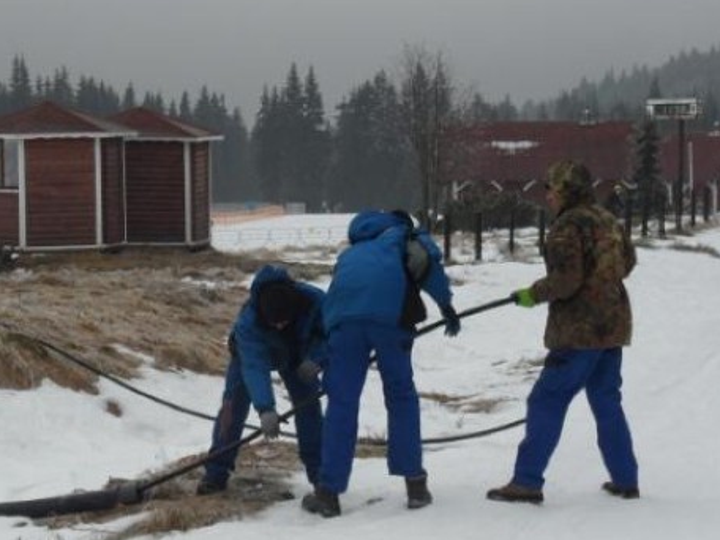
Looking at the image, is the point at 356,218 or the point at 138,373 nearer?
the point at 356,218

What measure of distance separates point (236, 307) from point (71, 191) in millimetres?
12872

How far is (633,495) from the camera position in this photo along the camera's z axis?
8815mm

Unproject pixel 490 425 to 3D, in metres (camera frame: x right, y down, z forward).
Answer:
(1.10, 1.32, 12.62)

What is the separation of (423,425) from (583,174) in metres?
4.41

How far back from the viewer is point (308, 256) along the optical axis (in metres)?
33.7

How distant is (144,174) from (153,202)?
2.24 ft

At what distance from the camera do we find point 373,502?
8.86m

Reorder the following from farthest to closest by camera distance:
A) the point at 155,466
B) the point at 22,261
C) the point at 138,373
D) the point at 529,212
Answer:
the point at 529,212, the point at 22,261, the point at 138,373, the point at 155,466

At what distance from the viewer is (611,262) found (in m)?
8.57

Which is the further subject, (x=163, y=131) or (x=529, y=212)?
(x=529, y=212)

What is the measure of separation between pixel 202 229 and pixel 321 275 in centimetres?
921

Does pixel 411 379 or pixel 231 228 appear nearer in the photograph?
pixel 411 379

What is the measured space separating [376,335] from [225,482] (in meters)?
1.57

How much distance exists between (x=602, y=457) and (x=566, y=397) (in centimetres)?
98

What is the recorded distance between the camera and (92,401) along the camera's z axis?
12.3 m

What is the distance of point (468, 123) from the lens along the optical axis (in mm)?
51518

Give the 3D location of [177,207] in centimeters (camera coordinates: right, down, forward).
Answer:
(-417, -143, 3332)

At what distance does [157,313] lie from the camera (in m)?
17.3

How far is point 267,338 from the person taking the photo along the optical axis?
888 cm

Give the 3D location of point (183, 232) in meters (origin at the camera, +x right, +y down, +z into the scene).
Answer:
(-4.00, -0.84, 33.18)

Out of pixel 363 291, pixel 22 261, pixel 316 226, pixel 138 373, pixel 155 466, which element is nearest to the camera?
pixel 363 291

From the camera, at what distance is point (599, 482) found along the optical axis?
370 inches
